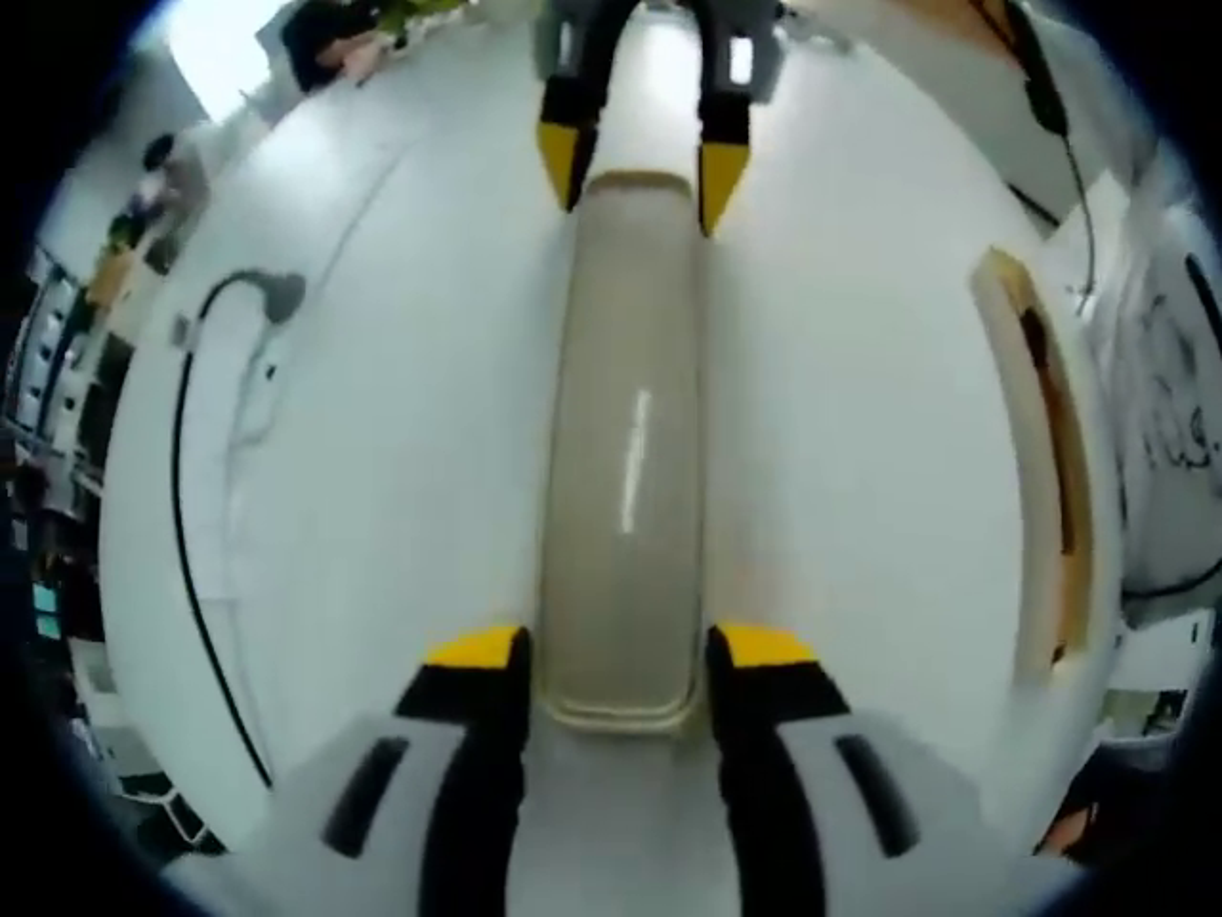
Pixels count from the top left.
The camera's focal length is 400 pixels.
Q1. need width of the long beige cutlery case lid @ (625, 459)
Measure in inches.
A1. 1.9 in wide.

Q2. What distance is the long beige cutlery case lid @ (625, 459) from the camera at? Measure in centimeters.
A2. Somewhere near 12.9 cm.

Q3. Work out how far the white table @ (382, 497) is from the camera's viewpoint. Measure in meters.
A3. Close to 0.142 m.

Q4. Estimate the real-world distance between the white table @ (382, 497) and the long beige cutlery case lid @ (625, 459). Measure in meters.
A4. approx 0.101 m

